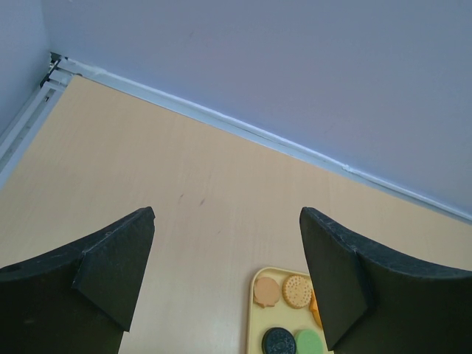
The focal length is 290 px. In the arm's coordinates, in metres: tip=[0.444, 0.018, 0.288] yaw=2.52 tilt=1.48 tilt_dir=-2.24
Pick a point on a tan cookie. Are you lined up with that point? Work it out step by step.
Tan cookie: pixel (296, 287)
Where the gripper would land if it went straight down: (147, 303)
Offset right in the image ≈ 0.216 m
Offset up in the image ≈ 0.034 m
Image right, in the arm's axes = (cos(yaw), sin(yaw)) = (cos(2.52), sin(2.52)) = (-0.813, 0.582)
Image up, in the arm's axes = (-sin(yaw), cos(yaw)) = (-0.582, -0.813)
Move = offset right × image right + offset up × image up = 0.216 × (-0.813, 0.582) + 0.034 × (-0.582, -0.813) = (-0.195, 0.098) m
New position = tip + move = (0.444, 0.018) + (-0.195, 0.098) = (0.249, 0.116) m
Length of the move = √((-0.195)² + 0.098²) = 0.218 m
Lined up (within 0.02 m)? 0.218 ≥ 0.02, so no
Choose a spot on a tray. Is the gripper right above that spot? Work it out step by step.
Tray: pixel (293, 320)
Where the gripper would land if it went straight down: (147, 303)
Offset right in the image ≈ 0.213 m
Offset up in the image ≈ -0.010 m
Image right, in the arm's axes = (cos(yaw), sin(yaw)) = (cos(2.52), sin(2.52)) = (-0.813, 0.582)
Image up, in the arm's axes = (-sin(yaw), cos(yaw)) = (-0.582, -0.813)
Move = offset right × image right + offset up × image up = 0.213 × (-0.813, 0.582) + (-0.010) × (-0.582, -0.813) = (-0.167, 0.132) m
New position = tip + move = (0.444, 0.018) + (-0.167, 0.132) = (0.277, 0.150) m
Length of the move = √((-0.167)² + 0.132²) = 0.213 m
Lined up (within 0.02 m)? 0.213 ≥ 0.02, so no
